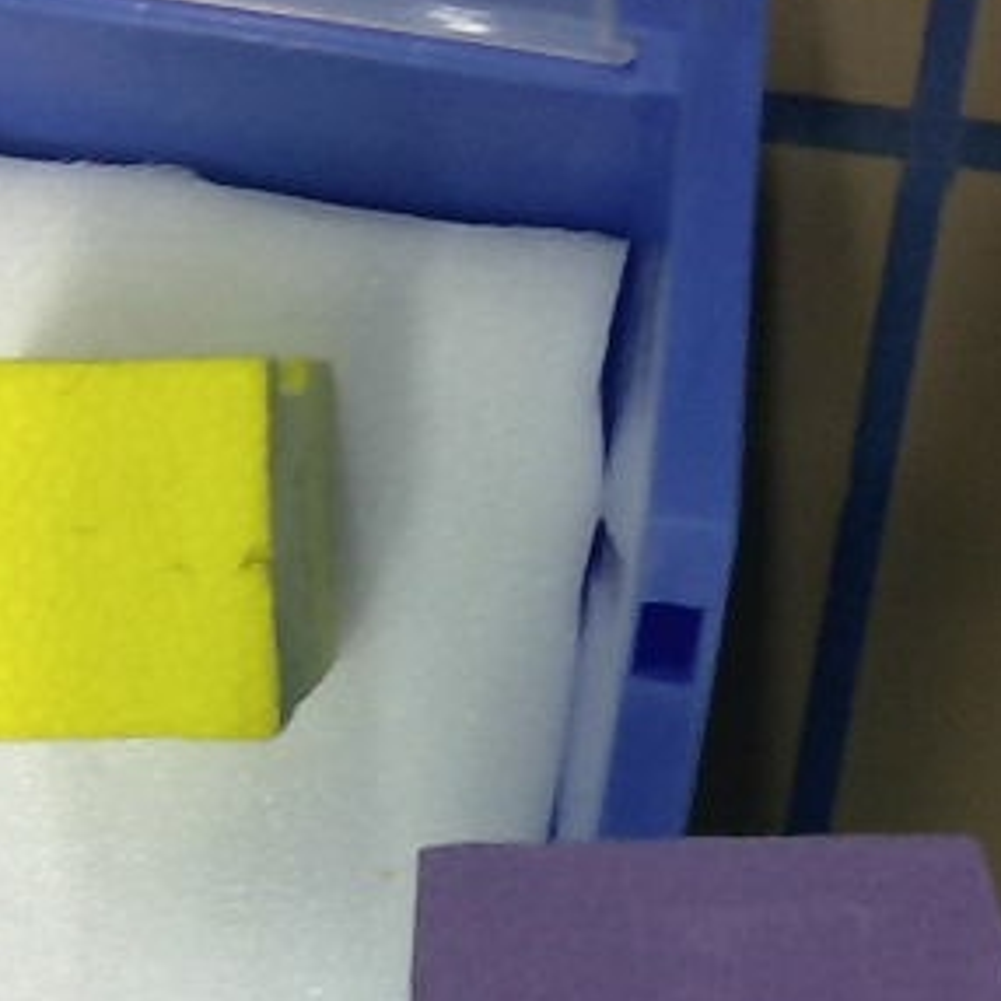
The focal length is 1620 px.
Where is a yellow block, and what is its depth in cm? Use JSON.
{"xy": [110, 523], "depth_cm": 24.8}
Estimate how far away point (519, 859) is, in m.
0.151
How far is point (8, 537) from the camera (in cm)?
24.8
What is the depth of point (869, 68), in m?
0.328
